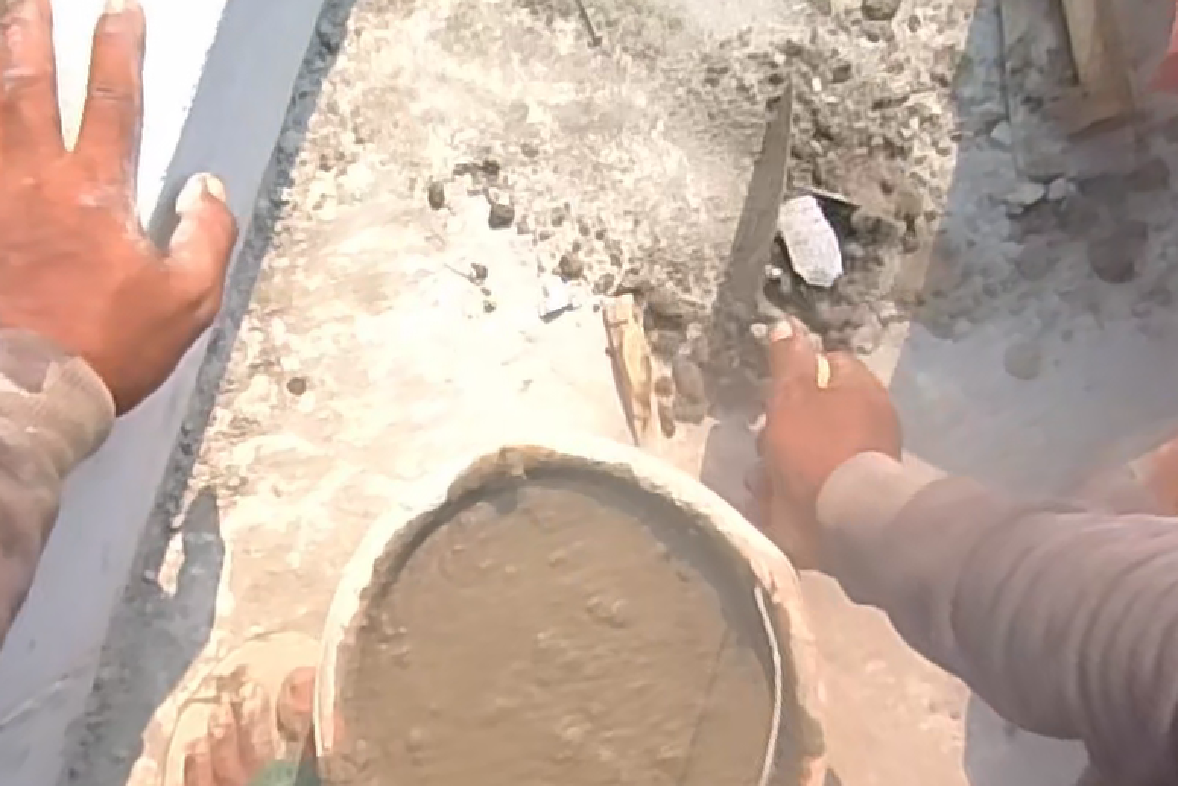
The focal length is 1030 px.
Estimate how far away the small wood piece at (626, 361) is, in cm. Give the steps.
Edge pixels: (616, 295), (649, 446)
Actual span ≈ 10.3 cm
Span in pixels = √((649 - 616)² + (446 - 295)²) = 155 px
Depth = focal length × actual span / span in pixels = 1030 × 10.3 / 155 = 68.4 cm
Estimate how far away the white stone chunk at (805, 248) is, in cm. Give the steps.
Edge pixels: (791, 197), (829, 288)
Actual span ≈ 6.3 cm
Span in pixels = √((829 - 791)² + (288 - 197)²) = 99 px
Depth = focal length × actual span / span in pixels = 1030 × 6.3 / 99 = 65.5 cm
